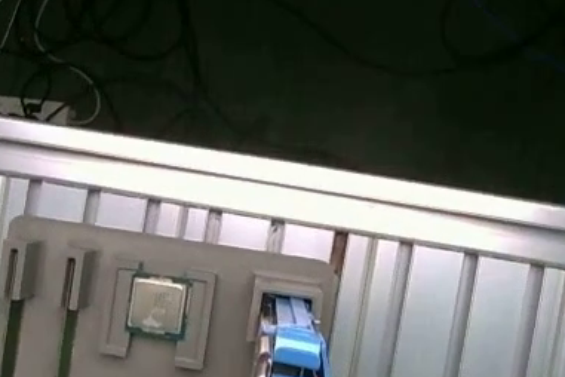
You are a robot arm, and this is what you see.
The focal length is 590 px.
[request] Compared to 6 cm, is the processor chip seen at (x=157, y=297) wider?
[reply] Nope.
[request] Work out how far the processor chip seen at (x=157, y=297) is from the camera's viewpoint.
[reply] Approx. 35.2 cm.
